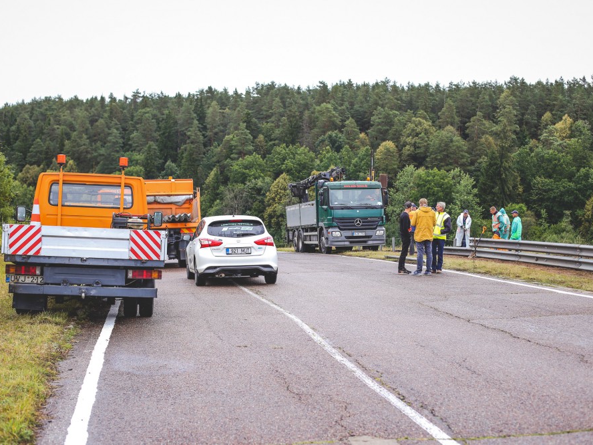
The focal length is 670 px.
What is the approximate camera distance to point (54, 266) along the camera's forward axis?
9.76 m

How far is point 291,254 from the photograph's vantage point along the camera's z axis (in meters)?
31.5

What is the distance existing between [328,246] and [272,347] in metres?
21.9

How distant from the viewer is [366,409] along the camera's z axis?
517 cm

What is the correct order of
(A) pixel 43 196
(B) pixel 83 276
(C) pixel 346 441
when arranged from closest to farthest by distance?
1. (C) pixel 346 441
2. (B) pixel 83 276
3. (A) pixel 43 196

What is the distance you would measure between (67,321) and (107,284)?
0.80 metres

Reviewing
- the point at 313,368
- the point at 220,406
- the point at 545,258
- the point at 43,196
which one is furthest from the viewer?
the point at 545,258

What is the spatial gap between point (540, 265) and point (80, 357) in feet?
47.2

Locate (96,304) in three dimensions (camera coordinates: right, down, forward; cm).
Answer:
(-362, 148, 1217)

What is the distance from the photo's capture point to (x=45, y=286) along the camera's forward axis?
9.64 metres

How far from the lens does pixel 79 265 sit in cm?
981

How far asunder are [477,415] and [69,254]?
6.76 m

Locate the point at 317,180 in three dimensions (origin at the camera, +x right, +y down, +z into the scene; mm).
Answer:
(1078, -2169, 34142)

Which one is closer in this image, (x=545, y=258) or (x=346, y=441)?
(x=346, y=441)

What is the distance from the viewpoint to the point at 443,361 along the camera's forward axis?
683 centimetres

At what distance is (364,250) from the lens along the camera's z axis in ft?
109

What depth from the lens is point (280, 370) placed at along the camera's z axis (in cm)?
660

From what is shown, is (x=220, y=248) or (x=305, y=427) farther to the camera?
(x=220, y=248)

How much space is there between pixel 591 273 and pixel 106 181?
11312 millimetres

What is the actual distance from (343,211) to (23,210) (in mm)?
19307

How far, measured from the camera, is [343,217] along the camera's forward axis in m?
29.1

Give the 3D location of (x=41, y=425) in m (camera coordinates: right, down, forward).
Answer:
(-1.86, 1.48, 4.92)

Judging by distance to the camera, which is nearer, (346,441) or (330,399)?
(346,441)
